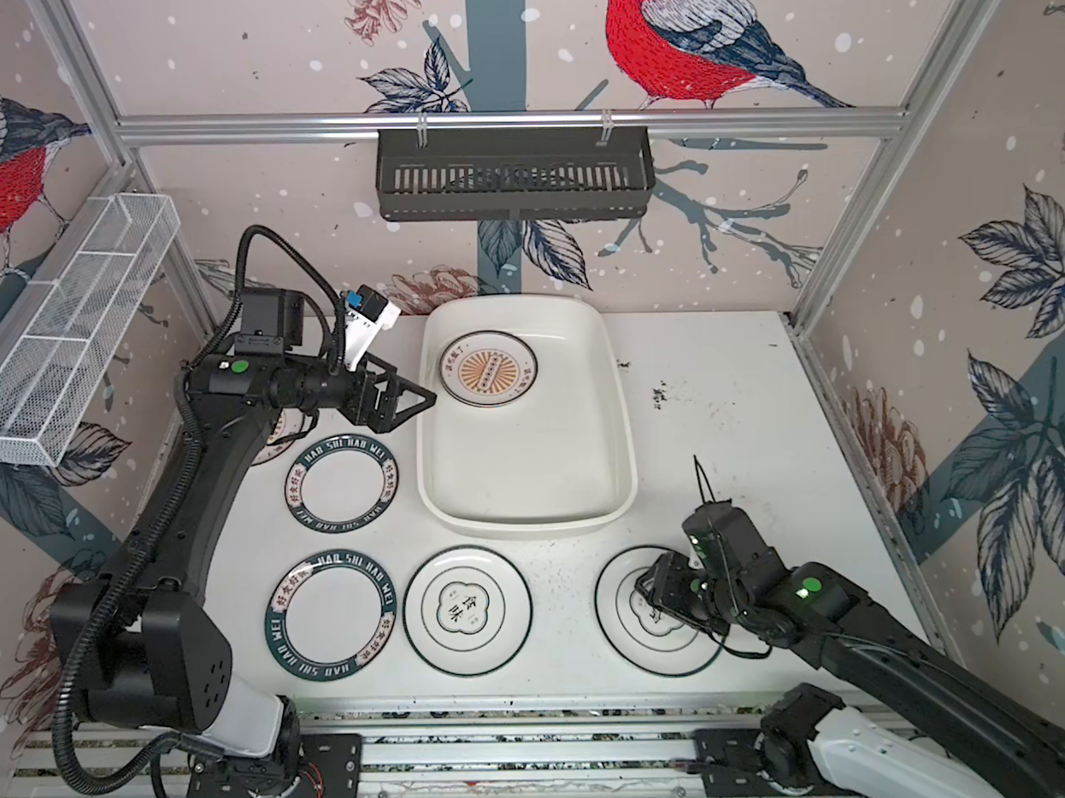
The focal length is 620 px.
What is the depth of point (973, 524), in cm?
83.3
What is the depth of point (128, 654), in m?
0.45
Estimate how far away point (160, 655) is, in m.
0.42
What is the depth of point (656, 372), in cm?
116.0
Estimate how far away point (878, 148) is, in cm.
98.6
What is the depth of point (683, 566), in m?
0.74
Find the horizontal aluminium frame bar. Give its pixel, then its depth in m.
(138, 128), 0.935 m
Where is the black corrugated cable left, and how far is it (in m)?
(167, 498), 0.476 m
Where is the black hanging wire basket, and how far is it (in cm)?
(425, 175), 95.6 cm
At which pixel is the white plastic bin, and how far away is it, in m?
(523, 410), 1.087 m
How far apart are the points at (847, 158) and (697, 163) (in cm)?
23.5
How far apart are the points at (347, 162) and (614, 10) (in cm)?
45.9
